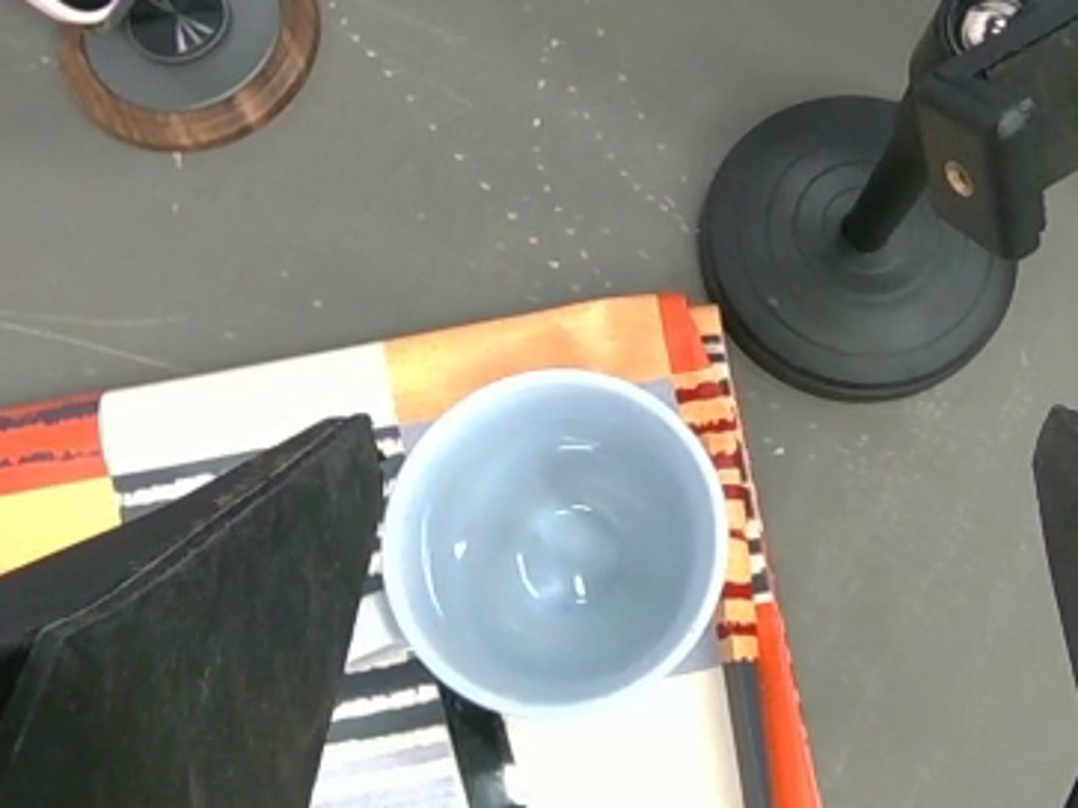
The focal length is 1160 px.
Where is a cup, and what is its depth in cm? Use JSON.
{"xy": [556, 509], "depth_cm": 36.3}
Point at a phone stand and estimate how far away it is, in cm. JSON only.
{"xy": [853, 286], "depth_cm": 39.6}
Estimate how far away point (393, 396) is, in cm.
38.2
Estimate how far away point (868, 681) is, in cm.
37.6
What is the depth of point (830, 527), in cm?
39.0
